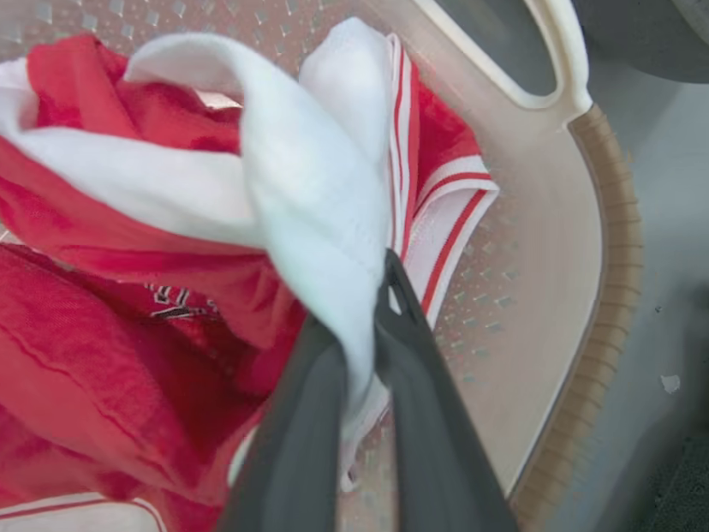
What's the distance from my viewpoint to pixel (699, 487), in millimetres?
approximately 305 mm
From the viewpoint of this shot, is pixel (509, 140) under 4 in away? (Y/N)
N
